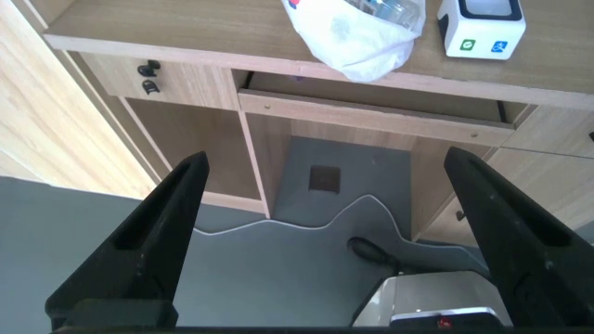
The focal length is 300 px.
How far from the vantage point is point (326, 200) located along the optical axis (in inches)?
43.44

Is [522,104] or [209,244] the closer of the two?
[522,104]

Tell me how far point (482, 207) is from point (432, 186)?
830 millimetres

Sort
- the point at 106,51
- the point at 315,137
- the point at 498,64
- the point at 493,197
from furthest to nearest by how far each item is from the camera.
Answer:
the point at 315,137 → the point at 106,51 → the point at 498,64 → the point at 493,197

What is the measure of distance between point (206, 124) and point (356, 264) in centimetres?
68.1

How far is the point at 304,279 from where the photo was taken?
96.2cm

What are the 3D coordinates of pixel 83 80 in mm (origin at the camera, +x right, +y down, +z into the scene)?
(-415, -184, 602)

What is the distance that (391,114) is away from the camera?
0.536 m

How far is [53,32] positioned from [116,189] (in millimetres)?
595

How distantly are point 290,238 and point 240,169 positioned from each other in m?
0.289

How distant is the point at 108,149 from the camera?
2.612 feet

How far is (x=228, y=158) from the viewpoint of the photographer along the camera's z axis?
1.058 metres

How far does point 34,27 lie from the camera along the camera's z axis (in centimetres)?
50.8

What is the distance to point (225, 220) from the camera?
1078 mm

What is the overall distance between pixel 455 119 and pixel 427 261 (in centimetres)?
61.3

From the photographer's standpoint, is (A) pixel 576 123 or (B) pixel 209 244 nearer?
(A) pixel 576 123

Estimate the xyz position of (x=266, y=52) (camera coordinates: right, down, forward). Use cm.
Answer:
(-4.1, -18.8, 47.3)

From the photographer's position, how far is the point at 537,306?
80 millimetres

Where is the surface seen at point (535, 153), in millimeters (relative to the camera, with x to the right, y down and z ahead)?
(444, -37, 552)

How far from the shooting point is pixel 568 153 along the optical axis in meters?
0.539

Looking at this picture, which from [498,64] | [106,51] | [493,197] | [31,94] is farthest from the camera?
[31,94]

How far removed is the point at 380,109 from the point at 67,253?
110.1 centimetres
